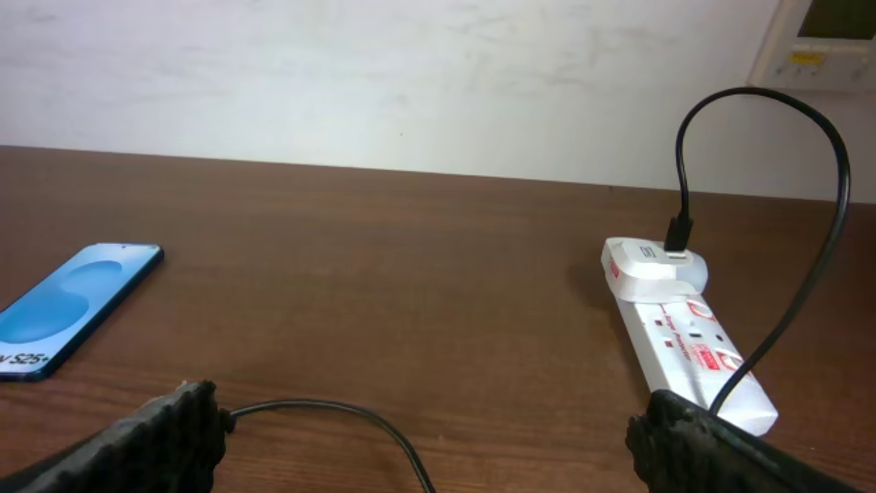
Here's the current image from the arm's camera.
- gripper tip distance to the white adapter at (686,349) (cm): 27.4
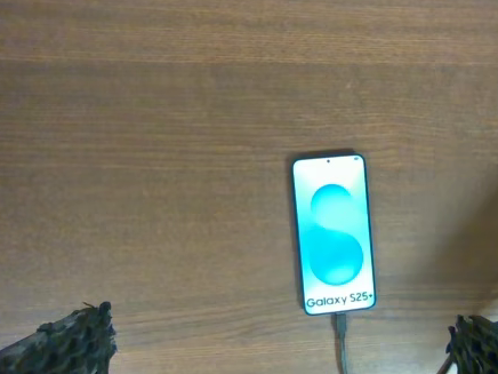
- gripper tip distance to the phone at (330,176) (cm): 28.7
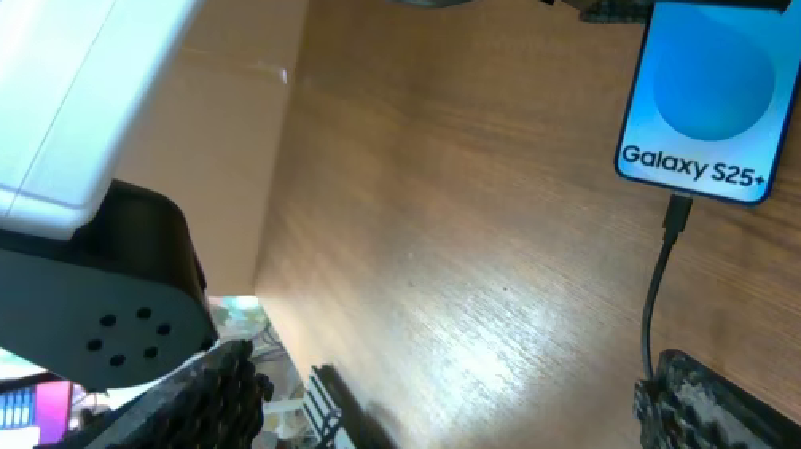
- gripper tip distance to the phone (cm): 22.8
